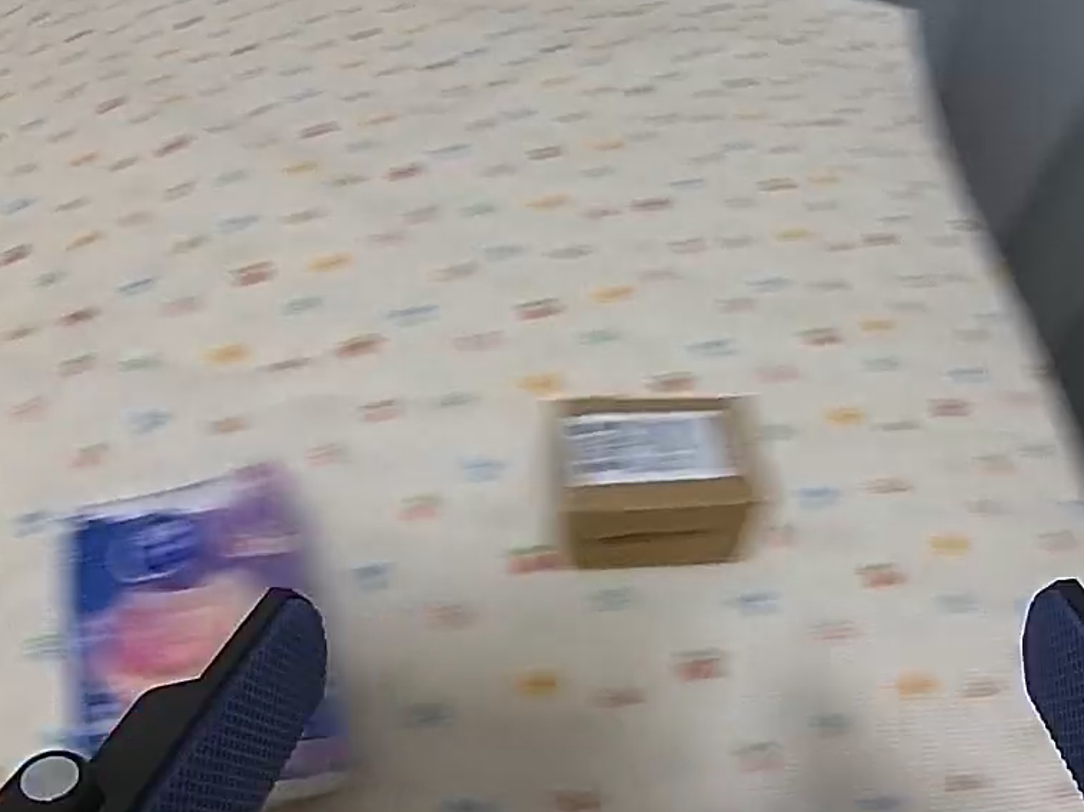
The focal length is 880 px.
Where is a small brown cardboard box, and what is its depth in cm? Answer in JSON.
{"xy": [650, 493], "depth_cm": 19.1}
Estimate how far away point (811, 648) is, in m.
0.200
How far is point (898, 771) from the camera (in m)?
0.180
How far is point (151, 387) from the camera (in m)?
0.208
